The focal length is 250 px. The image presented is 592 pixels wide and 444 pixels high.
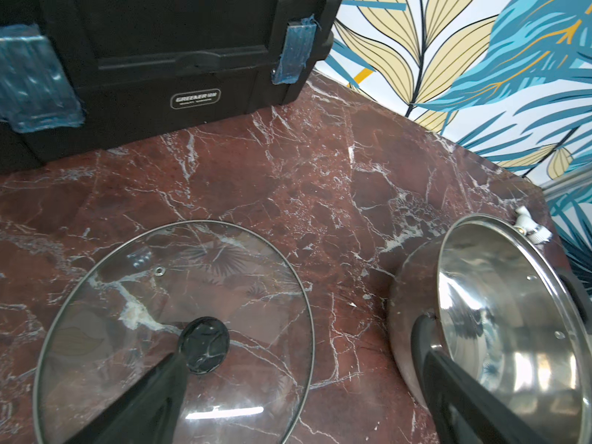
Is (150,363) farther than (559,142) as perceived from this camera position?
No

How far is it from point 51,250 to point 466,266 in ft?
1.690

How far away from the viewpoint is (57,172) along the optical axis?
0.870ft

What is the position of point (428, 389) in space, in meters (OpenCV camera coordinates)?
(0.049, 0.058, 0.090)

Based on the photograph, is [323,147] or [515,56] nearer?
[323,147]

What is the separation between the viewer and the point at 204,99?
0.990 ft

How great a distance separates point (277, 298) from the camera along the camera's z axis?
300mm

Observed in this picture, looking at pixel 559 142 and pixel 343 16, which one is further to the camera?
pixel 559 142

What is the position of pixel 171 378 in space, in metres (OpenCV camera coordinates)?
(-0.044, 0.052, 0.090)

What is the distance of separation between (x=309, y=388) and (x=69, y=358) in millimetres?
225

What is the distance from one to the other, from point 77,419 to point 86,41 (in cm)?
27.3

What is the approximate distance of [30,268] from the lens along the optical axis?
23.0 centimetres

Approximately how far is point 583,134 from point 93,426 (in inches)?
37.08

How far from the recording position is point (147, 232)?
0.894ft

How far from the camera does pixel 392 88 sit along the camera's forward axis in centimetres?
53.8

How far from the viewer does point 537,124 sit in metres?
0.568

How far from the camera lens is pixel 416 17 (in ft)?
1.402

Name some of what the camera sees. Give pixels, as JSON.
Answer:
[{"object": "glass lid", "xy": [181, 288]}]
